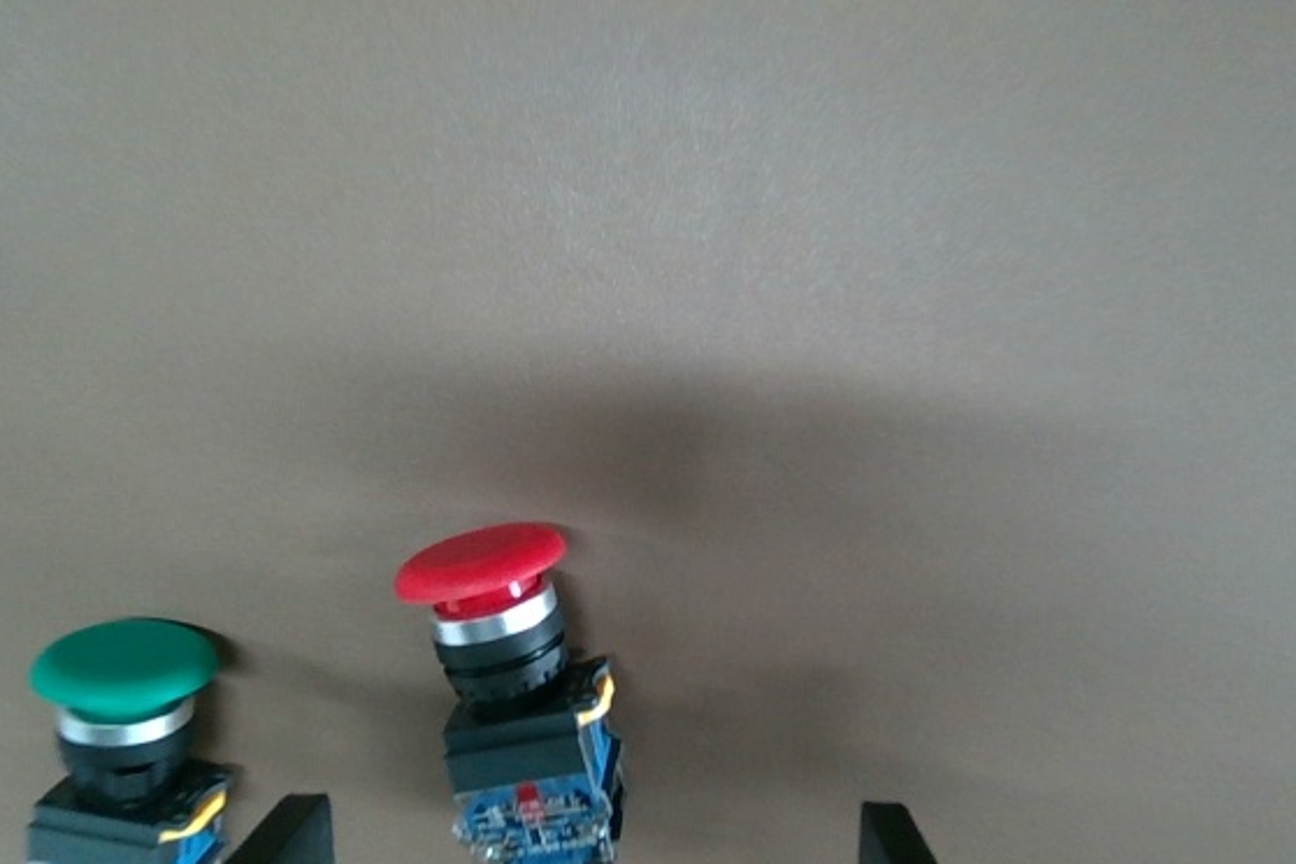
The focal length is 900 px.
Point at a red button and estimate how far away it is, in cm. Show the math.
Position in the image: (474, 574)
Edges: (397, 594), (564, 552)
Size in the image = √((564 − 397)² + (594 − 552)²) = 172 px
True size ≈ 3.7 cm
Depth = focal length × true size ÷ size in the image = 900 × 3.7 ÷ 172 = 19.4 cm
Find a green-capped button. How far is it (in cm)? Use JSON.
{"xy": [124, 667], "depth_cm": 20.7}
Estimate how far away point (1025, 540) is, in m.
0.215
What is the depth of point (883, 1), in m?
0.193
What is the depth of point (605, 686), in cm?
21.1
